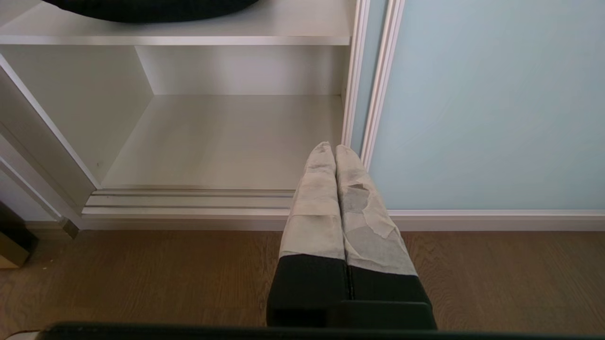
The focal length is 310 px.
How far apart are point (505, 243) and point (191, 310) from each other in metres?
0.93

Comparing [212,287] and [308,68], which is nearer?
[212,287]

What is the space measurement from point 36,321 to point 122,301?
190mm

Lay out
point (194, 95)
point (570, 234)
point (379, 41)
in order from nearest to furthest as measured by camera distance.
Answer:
point (379, 41)
point (570, 234)
point (194, 95)

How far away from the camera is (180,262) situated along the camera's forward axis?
834 millimetres

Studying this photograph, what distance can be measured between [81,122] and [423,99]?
0.88m

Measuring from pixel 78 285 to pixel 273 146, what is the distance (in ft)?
2.20

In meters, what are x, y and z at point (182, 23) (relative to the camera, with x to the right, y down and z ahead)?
(-0.245, -0.300, 0.610)

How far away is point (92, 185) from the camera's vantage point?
2.945 ft

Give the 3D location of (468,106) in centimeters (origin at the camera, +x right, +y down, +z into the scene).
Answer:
(33.3, -13.1, 60.9)

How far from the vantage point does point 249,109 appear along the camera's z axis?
117.6 centimetres

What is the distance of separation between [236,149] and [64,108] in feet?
1.55

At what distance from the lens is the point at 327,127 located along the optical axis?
111.1 centimetres

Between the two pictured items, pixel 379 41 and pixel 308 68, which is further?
pixel 308 68

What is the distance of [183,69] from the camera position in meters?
1.16

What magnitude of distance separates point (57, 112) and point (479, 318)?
118.7cm

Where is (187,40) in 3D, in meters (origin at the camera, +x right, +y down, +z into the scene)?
(-0.223, -0.254, 0.583)

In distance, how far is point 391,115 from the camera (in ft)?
2.04

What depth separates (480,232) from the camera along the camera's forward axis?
3.091ft

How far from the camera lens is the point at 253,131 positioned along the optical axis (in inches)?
42.93

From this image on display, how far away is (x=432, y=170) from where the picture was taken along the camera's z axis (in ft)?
2.46

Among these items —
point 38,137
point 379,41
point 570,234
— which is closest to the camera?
point 379,41

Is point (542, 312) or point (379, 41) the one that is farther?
point (542, 312)
